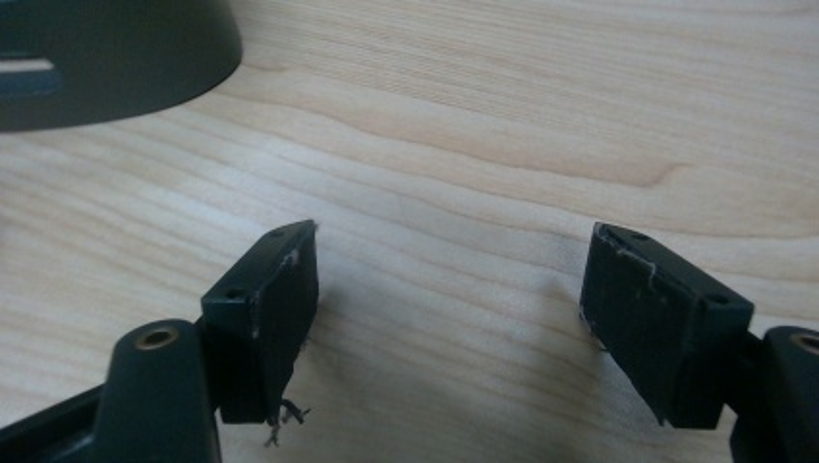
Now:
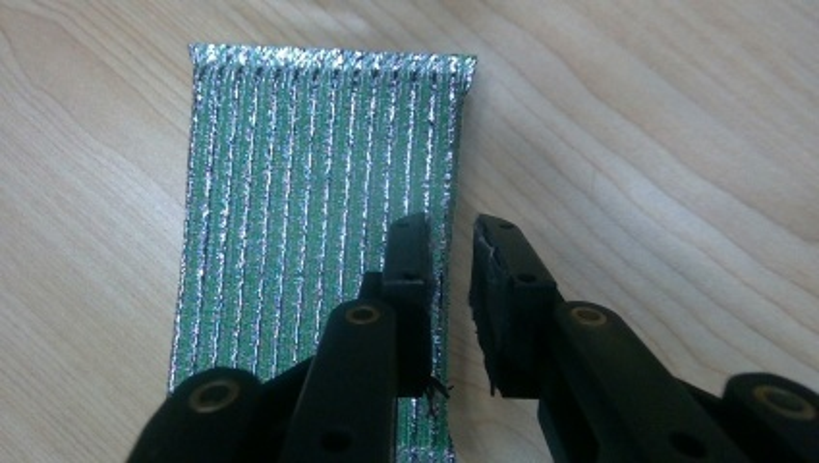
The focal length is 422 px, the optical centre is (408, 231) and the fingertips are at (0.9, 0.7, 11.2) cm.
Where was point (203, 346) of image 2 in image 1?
out of view
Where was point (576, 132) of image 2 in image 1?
[365, 169]
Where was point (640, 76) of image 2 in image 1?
[408, 106]
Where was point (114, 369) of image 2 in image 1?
out of view
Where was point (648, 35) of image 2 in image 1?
[402, 76]
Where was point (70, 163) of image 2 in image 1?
out of view
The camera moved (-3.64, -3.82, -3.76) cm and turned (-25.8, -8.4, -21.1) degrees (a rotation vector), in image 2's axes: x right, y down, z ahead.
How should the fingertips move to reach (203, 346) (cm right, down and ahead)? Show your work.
Same point in image 1: out of view, so can't triangulate
Depth by eye ≈ 12.8 cm
Right of the camera = (x - centre x) · depth / focal length = (203 - 408) · 12.8 / 422 = -6.2 cm
Down from the camera = (y - centre y) · depth / focal length = (346 - 231) · 12.8 / 422 = 3.5 cm
From the fingertips = (right, down, depth) - fingertips = (-6.2, 3.5, 12.8) - (0.9, 0.7, 11.2) = (-7.1, 2.8, 1.6) cm
Between the fingers? no
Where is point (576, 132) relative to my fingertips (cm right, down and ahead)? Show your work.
Same point in image 1: (365, 169)
Lens distortion: small
Corrected for the turn = (365, 169) rotated by (25.8, 8.4, 21.1) degrees = (495, -53)
Parallax in y = -53 - 132 = -185 px
Pixels from centre = -53 - 231 = -284 px
Depth = (focal length · move down - pixels from centre · move ahead) / parallax = (422 · (-3.82) - (-284) · (-3.76)) / (-185) = (-1612.04 - 1067.84) / (-185) = -2679.88 / (-185) = 14.5 cm
Right of the camera = (x - centre x) · depth / focal length = (576 - 408) · 14.5 / 422 = 5.8 cm
Down from the camera = (y - centre y) · depth / focal length = (132 - 231) · 14.5 / 422 = -3.4 cm
From the fingertips = (right, down, depth) - fingertips = (5.8, -3.4, 14.5) - (0.9, 0.7, 11.2) = (4.9, -4.1, 3.3) cm
Between the fingers? no
